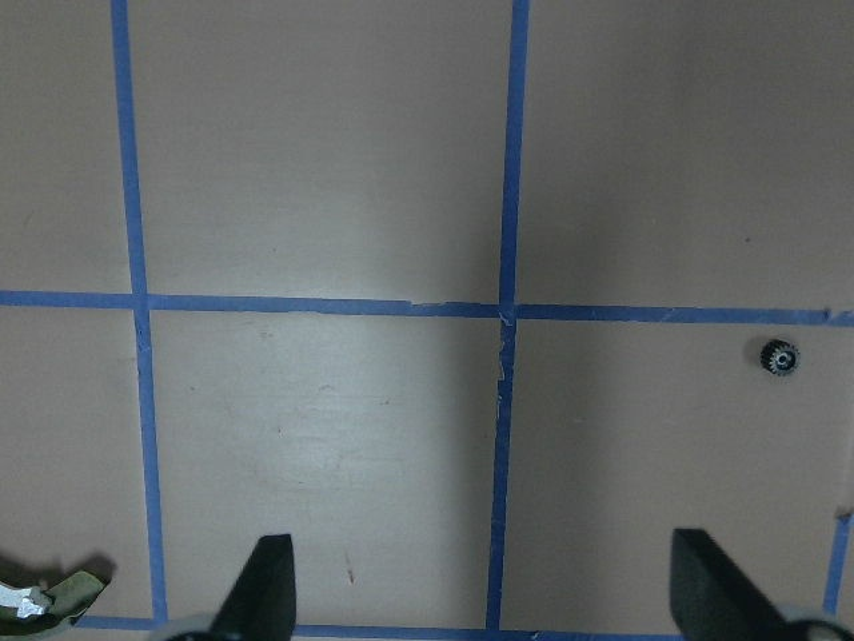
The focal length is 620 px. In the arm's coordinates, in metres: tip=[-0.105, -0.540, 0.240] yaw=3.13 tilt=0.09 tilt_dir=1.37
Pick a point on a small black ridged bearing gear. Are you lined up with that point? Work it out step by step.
Small black ridged bearing gear: pixel (781, 357)
Spot straight below the gripper: (455, 337)
Offset right in the image ≈ 0.212 m
Offset up in the image ≈ -0.016 m
Image right, in the arm's axes = (cos(yaw), sin(yaw)) = (cos(3.13), sin(3.13)) = (-1.000, 0.012)
Image up, in the arm's axes = (-sin(yaw), cos(yaw)) = (-0.012, -1.000)
Move = offset right × image right + offset up × image up = 0.212 × (-1.000, 0.012) + (-0.016) × (-0.012, -1.000) = (-0.212, 0.019) m
Goal = tip + move = (-0.105, -0.540) + (-0.212, 0.019) = (-0.317, -0.521) m
Length of the move = √((-0.212)² + 0.019²) = 0.213 m
Lined up (within 0.02 m)? 0.213 ≥ 0.02, so no
